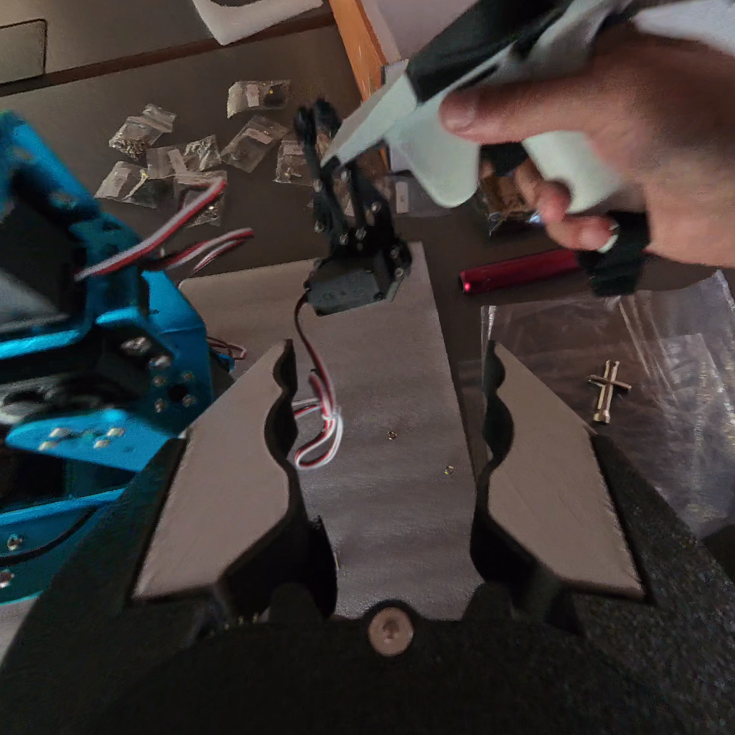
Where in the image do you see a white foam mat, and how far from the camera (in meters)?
(384, 493), 0.244 meters

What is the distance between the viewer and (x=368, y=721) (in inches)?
1.67

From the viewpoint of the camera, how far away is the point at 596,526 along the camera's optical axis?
6.6 cm

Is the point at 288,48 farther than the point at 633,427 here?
Yes

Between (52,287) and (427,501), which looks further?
(427,501)

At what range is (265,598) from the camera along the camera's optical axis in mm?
69

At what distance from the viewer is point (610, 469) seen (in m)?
0.08

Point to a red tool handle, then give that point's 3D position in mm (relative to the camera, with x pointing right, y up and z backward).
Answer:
[515,270], at (109, 70, -277)

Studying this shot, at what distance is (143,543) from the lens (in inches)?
2.71

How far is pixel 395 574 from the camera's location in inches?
8.93

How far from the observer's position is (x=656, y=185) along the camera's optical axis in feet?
0.51

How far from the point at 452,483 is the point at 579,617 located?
0.632 feet

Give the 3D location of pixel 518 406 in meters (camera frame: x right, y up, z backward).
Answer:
(0.039, -0.010, -0.097)

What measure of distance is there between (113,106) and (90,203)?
424 millimetres

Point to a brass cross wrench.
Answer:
[607, 390]

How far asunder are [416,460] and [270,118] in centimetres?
34.1

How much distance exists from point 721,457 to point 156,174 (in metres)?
0.49

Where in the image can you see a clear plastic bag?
(685,418)

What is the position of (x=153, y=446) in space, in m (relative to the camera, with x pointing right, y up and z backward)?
(-0.060, -0.023, -0.116)

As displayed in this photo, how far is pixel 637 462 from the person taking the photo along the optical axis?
0.766 ft

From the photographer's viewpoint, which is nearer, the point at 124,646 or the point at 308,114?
the point at 124,646
